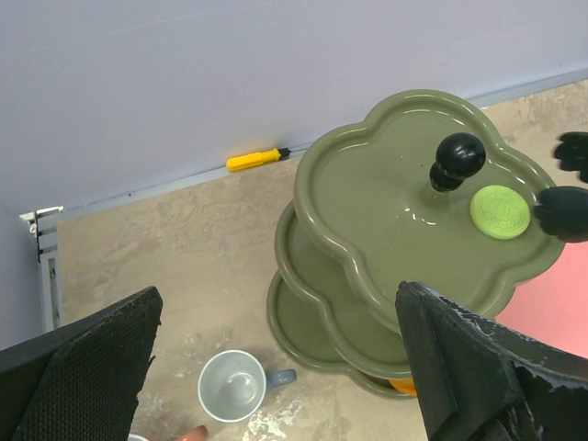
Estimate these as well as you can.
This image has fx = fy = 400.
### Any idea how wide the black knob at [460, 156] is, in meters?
Probably around 0.026m.

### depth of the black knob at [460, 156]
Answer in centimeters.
Approximately 23.9cm.

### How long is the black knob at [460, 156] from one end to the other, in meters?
close to 0.040m

